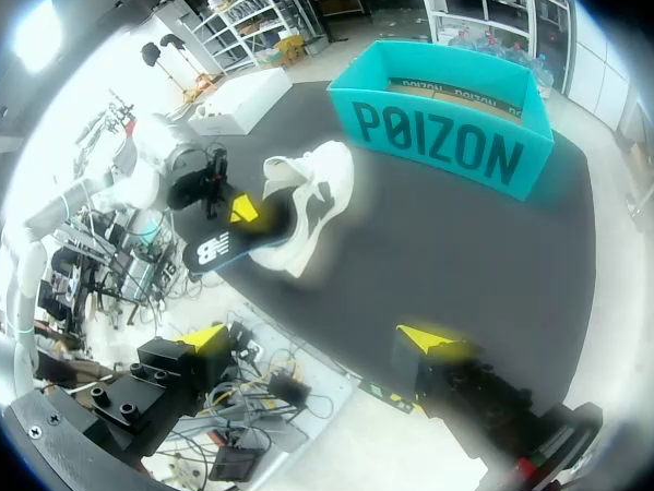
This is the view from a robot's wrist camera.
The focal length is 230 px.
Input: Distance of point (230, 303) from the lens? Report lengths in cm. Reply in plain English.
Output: The depth of point (230, 303) is 136.3 cm.
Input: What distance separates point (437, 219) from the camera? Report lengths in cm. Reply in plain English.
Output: Along the camera's viewing axis, point (437, 219) is 36.5 cm out.
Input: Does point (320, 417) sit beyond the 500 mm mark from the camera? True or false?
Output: true
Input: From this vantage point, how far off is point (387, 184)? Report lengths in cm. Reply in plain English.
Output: Seen from the camera, point (387, 184) lies at a depth of 42.4 cm.
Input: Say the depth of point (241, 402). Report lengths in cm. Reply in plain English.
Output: Seen from the camera, point (241, 402) lies at a depth of 89.7 cm.
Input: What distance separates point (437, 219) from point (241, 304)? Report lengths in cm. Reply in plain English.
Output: The Euclidean distance from point (437, 219) to point (241, 304) measures 124.8 cm.
